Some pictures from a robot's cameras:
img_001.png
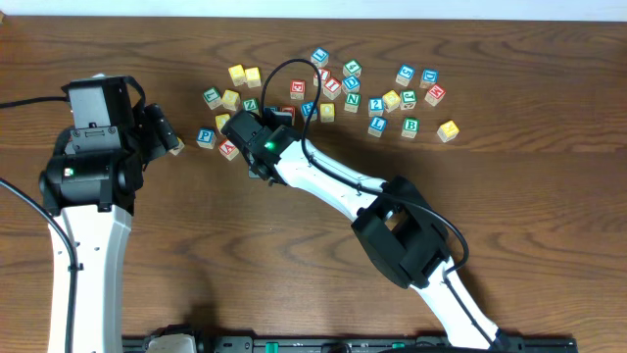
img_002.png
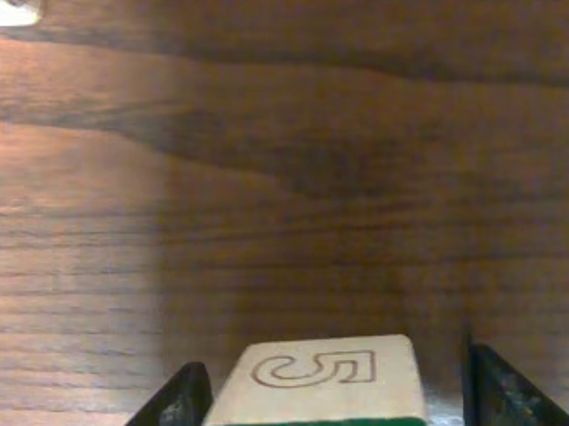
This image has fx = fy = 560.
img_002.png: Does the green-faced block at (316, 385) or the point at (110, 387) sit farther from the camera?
point at (110, 387)
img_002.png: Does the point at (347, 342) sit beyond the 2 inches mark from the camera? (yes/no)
yes
